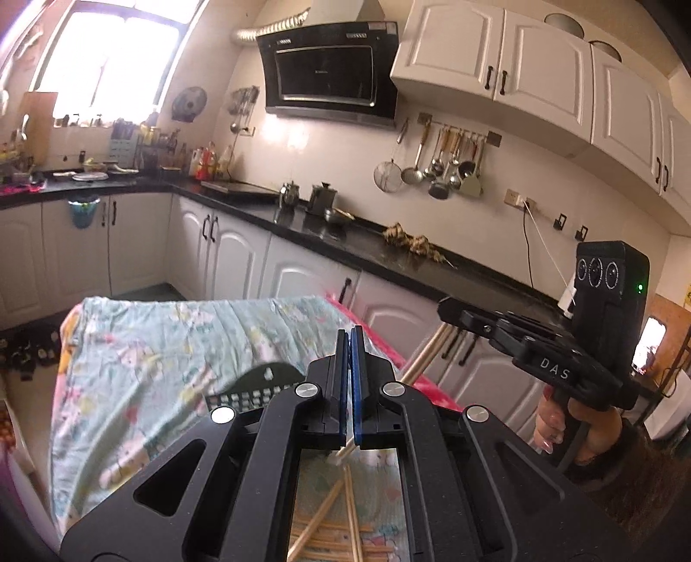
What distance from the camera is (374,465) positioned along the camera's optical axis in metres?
0.351

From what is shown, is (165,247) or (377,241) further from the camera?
(165,247)

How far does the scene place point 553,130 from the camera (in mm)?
711

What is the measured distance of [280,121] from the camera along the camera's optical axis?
59.75 inches

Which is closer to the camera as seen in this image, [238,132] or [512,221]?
[512,221]

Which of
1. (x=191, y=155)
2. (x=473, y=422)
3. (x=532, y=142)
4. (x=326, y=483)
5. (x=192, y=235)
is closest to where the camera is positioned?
(x=473, y=422)

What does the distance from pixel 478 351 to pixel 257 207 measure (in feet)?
3.474

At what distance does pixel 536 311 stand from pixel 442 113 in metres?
1.036

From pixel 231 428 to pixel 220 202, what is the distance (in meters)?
1.192

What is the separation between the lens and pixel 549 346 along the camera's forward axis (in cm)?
12.2

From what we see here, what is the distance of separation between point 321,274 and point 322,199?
55.9 cm

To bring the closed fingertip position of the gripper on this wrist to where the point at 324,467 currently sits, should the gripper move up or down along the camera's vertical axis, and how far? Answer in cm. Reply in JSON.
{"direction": "down", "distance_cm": 25.9}

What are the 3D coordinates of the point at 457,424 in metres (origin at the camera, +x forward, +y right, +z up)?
(0.069, 0.035, -0.047)

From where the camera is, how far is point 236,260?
1.116 meters

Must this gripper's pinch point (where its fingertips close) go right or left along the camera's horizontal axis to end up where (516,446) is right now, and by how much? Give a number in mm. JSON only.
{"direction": "right", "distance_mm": 46}

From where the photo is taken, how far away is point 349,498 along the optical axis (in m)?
0.283

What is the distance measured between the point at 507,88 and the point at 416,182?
2.173ft

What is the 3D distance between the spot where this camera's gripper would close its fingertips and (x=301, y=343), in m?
0.513

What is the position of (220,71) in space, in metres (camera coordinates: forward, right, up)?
(1.511, -1.014, 1.657)

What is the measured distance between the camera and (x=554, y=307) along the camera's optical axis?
101.3 centimetres

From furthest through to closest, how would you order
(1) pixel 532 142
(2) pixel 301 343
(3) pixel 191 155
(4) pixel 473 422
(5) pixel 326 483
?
(3) pixel 191 155, (1) pixel 532 142, (2) pixel 301 343, (5) pixel 326 483, (4) pixel 473 422

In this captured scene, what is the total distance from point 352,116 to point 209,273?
1106mm

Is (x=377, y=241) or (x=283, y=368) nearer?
(x=283, y=368)

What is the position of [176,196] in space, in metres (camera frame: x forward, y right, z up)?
(1.253, -0.963, 0.451)

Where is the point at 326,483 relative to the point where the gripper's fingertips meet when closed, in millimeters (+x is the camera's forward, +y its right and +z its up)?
(172, -27, -270)

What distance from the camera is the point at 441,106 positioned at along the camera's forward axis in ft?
3.430

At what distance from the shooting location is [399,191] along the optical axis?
1.295 m
